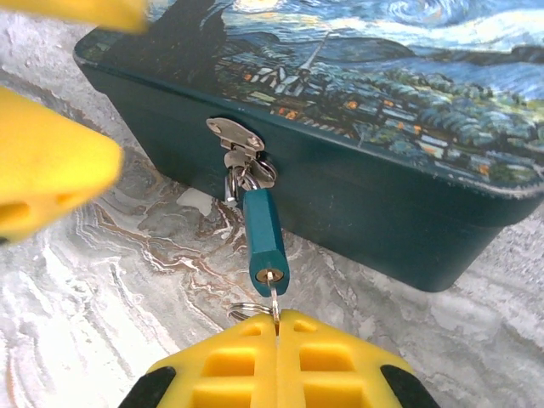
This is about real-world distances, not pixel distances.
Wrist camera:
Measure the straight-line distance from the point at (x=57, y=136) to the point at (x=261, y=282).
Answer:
around 7.0 cm
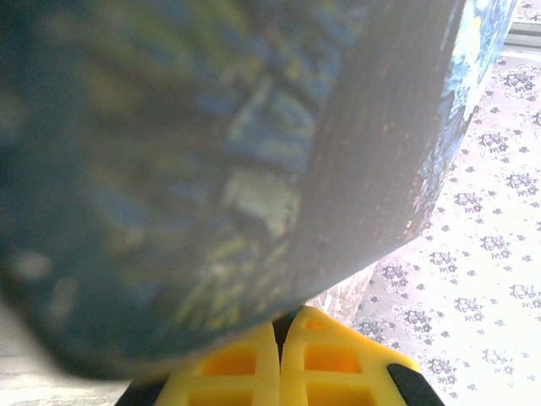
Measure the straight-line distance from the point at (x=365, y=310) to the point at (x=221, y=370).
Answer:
around 62.0 cm
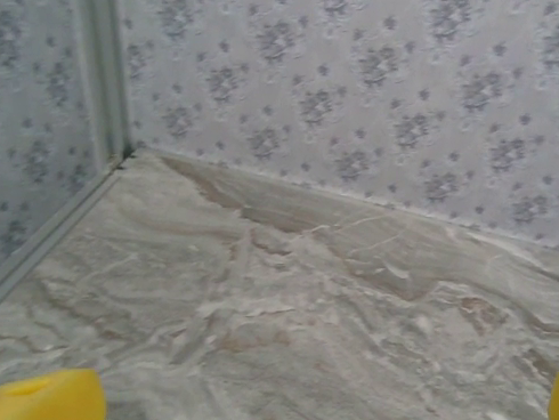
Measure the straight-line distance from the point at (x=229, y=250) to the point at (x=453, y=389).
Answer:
around 25.3 cm
